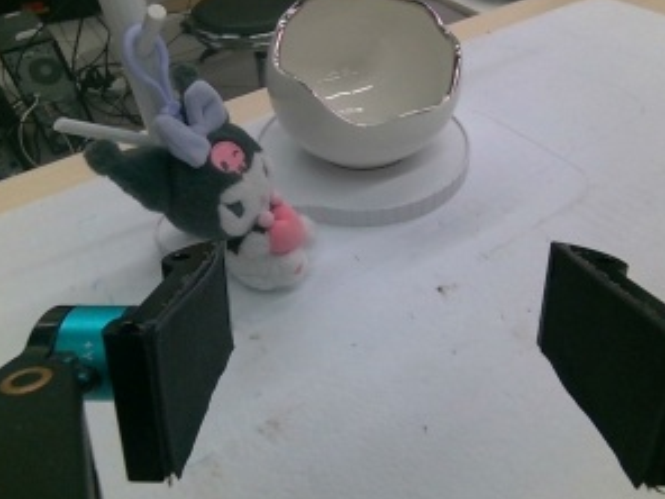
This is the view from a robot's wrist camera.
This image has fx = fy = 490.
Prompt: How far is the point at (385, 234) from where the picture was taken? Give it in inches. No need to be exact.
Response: about 13 in

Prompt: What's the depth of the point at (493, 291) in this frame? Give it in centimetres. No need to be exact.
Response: about 29 cm

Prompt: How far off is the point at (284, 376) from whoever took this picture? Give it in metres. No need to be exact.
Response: about 0.26 m

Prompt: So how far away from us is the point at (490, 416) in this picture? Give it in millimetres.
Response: about 238 mm

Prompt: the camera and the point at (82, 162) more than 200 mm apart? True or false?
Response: true

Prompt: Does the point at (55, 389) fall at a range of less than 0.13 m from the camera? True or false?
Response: true

